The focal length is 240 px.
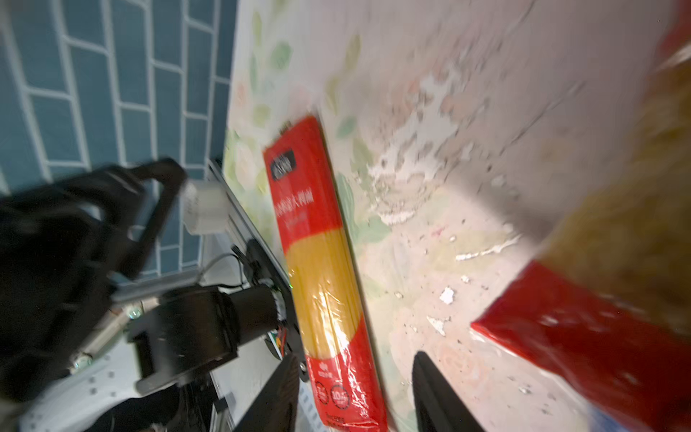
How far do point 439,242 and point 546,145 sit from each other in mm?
78

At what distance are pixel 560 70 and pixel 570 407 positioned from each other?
0.164 metres

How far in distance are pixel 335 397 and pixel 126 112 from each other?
1.529ft

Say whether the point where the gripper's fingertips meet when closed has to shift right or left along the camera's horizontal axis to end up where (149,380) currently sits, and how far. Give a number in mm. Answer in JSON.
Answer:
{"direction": "left", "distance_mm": 178}

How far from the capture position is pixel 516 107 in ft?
0.434

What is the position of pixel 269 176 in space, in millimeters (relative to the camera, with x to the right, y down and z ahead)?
(-90, -50, 268)

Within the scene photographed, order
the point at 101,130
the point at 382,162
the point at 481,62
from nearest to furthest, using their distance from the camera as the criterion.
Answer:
the point at 481,62 < the point at 382,162 < the point at 101,130

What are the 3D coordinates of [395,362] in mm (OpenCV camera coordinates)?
(39, 113, 216)

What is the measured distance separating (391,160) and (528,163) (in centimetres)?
8.9

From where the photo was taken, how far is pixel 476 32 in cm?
14.1

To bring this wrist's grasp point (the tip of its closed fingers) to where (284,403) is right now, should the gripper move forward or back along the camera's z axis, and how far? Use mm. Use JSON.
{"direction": "back", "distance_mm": 19}

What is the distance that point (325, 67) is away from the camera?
229mm

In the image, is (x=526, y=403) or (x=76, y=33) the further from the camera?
(x=76, y=33)

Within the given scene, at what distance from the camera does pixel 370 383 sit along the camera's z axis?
22.1cm

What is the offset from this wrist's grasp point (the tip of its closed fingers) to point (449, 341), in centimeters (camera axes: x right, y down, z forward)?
(7.2, 2.9, 8.2)

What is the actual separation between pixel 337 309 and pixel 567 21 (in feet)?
0.744

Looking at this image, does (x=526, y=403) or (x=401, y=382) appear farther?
(x=401, y=382)

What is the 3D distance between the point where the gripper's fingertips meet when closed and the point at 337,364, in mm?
149

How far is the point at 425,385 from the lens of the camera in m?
0.074

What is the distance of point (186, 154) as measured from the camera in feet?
1.476

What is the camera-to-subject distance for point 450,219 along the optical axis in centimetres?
16.5

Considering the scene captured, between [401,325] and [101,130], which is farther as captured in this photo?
[101,130]

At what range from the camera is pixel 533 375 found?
142mm

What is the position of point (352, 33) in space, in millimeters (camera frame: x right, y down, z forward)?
(1, -148, 202)

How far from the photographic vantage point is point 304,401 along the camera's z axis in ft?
1.085

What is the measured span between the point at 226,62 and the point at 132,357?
41.3 centimetres

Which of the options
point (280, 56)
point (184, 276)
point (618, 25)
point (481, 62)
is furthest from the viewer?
point (184, 276)
